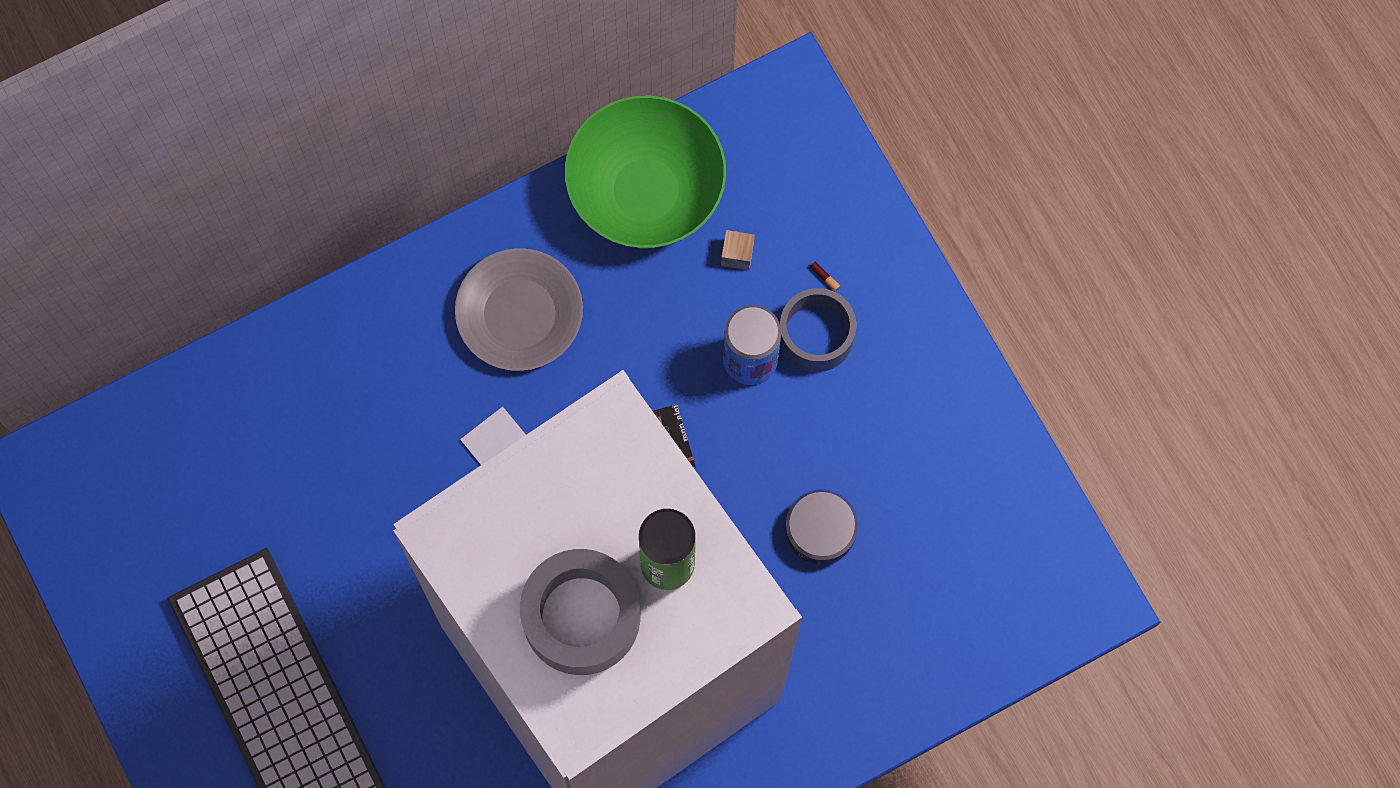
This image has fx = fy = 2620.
Euclidean distance the plate at (518,309) to the bowl at (645,171): 0.8 ft.
camera range to the bowl at (645,171): 10.6 ft.
nearest pick (the spot at (1392,603), the spot at (711,698)): The spot at (711,698).
camera range to the can at (821,526): 10.1 ft.
deeper object, the tile at (492,436) vs the spot at (728,635): The tile at (492,436).
the plate at (518,309) depth value: 10.5 ft.
the spot at (814,54) camera range: 10.8 ft.
distance from the can at (821,526) to the spot at (711,698): 1.6 ft.
